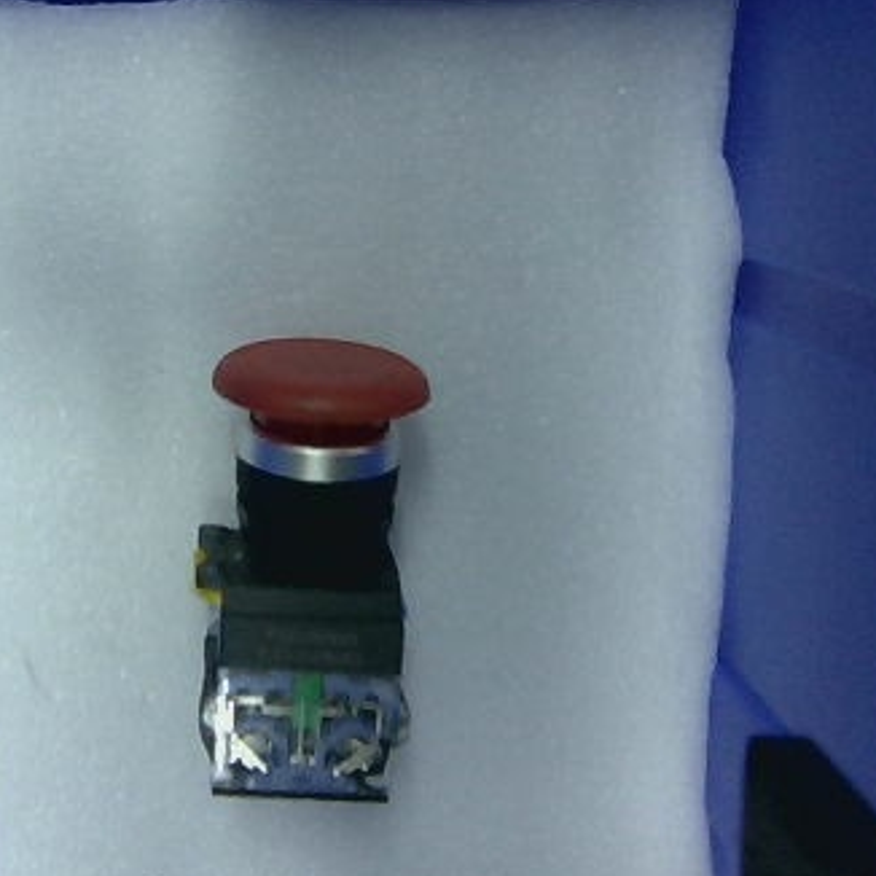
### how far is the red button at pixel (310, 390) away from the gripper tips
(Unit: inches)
2.5 in

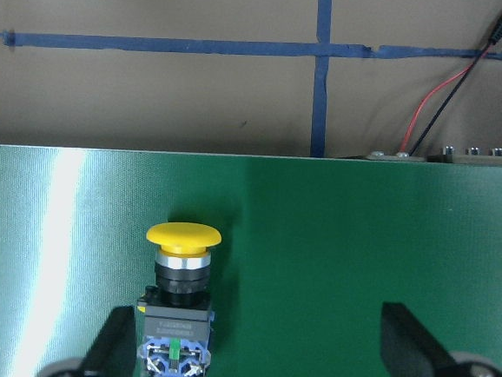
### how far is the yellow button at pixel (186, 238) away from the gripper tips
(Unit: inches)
2.4 in

